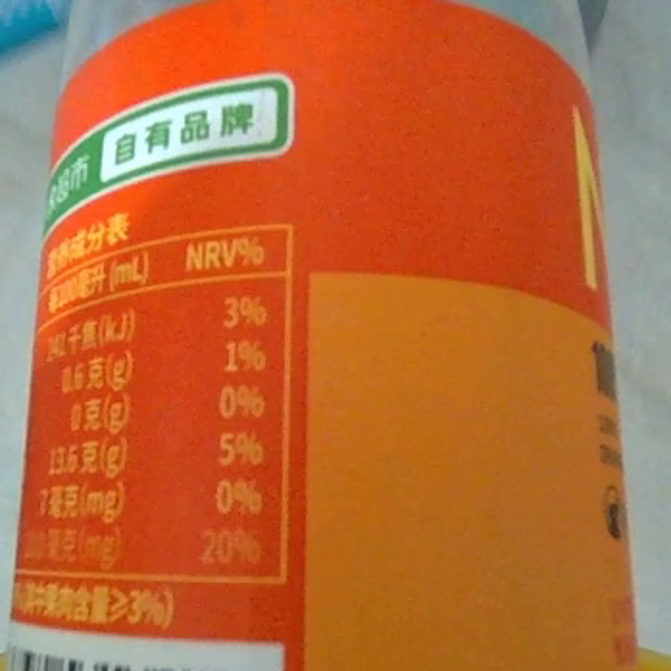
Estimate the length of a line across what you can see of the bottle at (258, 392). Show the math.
Physical span ≈ 5.2 cm
Endpoints: (31, 392), (616, 392)
Span in pixels = 616 − 31 = 585 px
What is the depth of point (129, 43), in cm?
6.7
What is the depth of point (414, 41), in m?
0.06
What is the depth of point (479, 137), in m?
0.06
